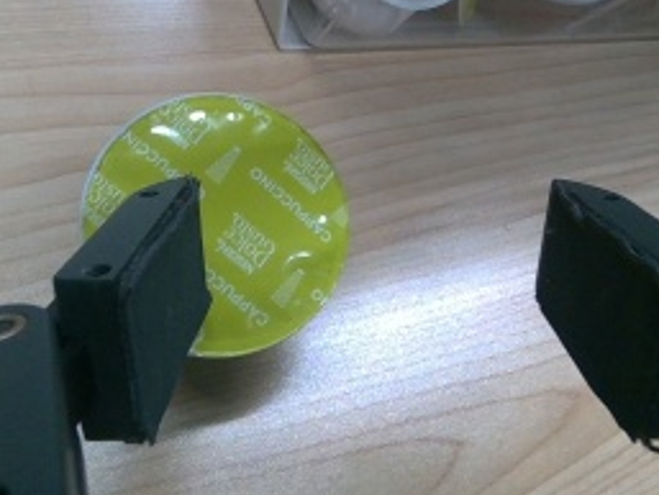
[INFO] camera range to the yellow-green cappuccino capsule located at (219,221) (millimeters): 106
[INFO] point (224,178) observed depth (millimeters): 108
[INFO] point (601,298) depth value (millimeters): 85
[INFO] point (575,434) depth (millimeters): 145
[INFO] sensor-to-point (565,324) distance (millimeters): 96
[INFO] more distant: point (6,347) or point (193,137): point (193,137)
